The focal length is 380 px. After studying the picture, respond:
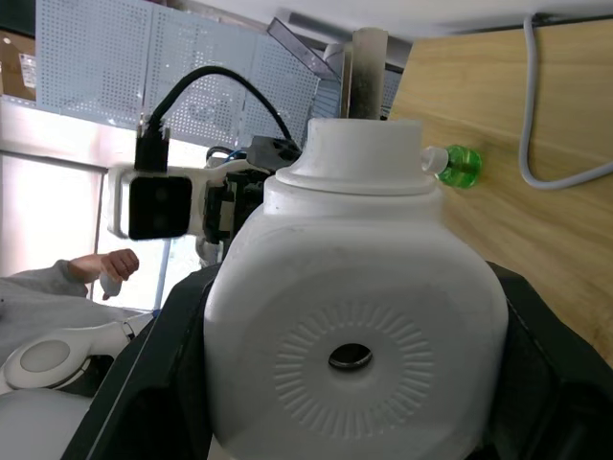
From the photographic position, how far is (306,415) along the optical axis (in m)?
0.073

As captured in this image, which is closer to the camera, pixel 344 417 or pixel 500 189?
pixel 344 417

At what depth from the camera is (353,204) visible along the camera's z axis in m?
0.067

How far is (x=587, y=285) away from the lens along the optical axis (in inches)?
11.14

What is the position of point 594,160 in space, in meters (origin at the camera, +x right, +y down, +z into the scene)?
(0.234, -0.058, 0.296)

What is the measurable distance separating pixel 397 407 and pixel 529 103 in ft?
1.254

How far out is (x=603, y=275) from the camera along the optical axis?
0.272m

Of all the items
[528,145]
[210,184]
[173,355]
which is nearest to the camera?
[173,355]

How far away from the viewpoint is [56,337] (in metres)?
0.377

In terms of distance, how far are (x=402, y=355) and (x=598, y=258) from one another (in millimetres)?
293

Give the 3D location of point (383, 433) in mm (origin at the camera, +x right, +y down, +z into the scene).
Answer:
(16, 40, 73)

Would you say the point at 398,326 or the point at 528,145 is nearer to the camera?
the point at 398,326

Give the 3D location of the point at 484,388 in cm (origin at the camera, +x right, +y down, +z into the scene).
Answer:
(3.4, 3.0, 7.0)

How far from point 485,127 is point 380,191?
418mm

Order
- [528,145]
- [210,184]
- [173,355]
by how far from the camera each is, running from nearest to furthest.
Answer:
[173,355] → [210,184] → [528,145]

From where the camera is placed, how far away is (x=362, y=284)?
0.212ft

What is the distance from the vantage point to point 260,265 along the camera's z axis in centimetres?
6.4

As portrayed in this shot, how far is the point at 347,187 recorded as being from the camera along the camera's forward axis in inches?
2.61

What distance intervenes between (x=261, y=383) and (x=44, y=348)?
39.0cm

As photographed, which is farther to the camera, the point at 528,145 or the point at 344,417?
the point at 528,145

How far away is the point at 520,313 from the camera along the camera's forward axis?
0.221ft
